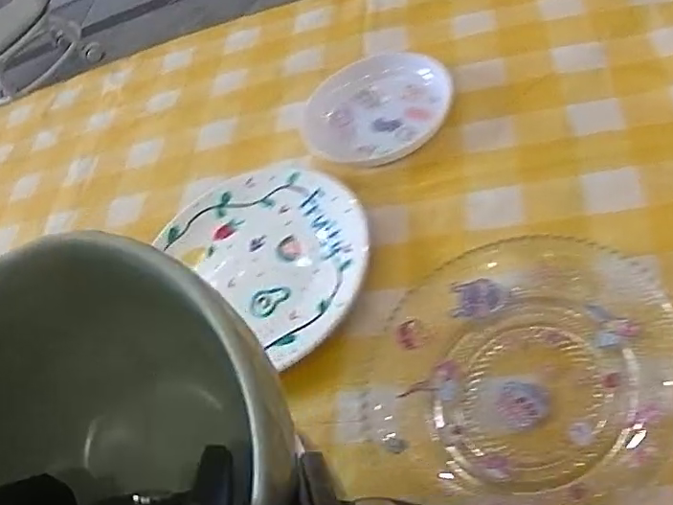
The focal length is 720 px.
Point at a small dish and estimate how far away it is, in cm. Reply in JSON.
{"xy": [379, 109], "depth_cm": 44.3}
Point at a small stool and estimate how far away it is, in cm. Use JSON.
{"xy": [12, 22], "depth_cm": 147.5}
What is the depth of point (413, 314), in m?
0.348
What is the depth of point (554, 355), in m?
0.305
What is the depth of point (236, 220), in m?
0.436
